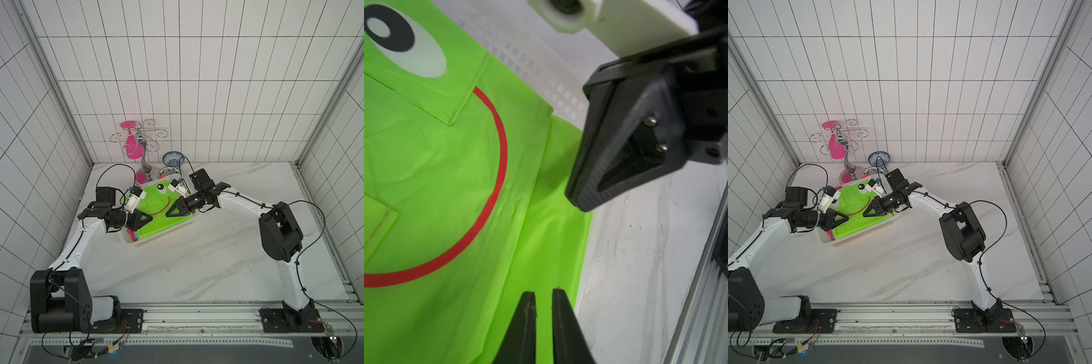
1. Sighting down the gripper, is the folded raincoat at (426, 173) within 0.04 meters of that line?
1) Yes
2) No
2)
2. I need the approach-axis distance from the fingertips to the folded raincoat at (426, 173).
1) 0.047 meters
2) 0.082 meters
2)
